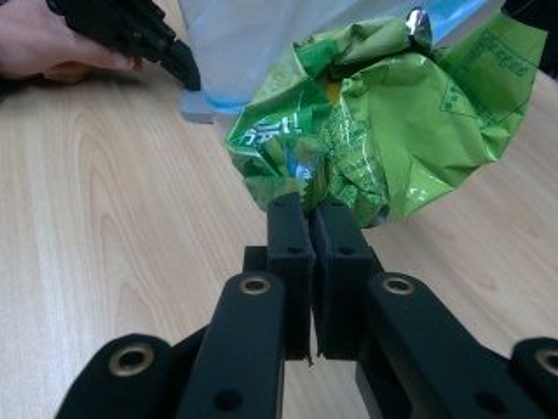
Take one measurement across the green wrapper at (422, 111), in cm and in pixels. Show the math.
Actual size: about 9.5 cm
Edge pixels: (230, 154), (530, 87)
Apparent size = sqrt((530 - 230)^2 + (154 - 87)^2) = 307 px
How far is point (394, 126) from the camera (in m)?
0.135
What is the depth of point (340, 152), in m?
0.132
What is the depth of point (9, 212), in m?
0.268
